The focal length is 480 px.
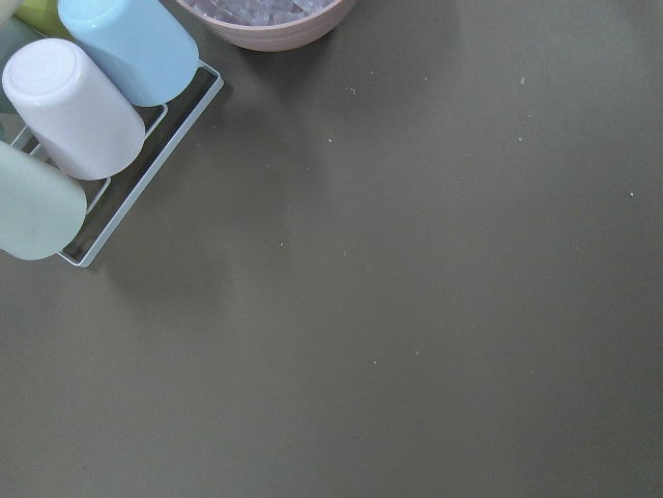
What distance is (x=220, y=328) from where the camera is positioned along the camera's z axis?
0.442 metres

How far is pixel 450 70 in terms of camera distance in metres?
0.466

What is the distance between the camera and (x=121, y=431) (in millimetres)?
433

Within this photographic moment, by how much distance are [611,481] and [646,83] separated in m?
0.366

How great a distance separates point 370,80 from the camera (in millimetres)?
468

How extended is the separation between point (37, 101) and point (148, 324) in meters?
0.214

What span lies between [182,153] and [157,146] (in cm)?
2.4

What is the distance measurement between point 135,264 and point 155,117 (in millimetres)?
141

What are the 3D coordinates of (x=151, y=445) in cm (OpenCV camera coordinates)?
(-16.1, 17.3, 43.0)

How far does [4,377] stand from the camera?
1.453 feet

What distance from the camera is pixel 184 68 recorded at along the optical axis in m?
0.377

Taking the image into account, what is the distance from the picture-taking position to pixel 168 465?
42.7cm

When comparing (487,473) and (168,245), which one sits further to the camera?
(168,245)

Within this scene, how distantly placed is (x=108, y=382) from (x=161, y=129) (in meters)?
0.241

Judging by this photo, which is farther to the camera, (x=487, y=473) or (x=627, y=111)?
(x=627, y=111)

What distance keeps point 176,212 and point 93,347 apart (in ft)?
0.476

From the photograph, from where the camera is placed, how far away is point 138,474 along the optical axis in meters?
0.427

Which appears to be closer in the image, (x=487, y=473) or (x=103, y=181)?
(x=487, y=473)

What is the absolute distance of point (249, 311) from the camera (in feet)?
1.452

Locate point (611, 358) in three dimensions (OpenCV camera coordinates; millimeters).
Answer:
(247, 94, 425)

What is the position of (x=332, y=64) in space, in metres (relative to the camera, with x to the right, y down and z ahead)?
(0.000, -0.183, 0.472)
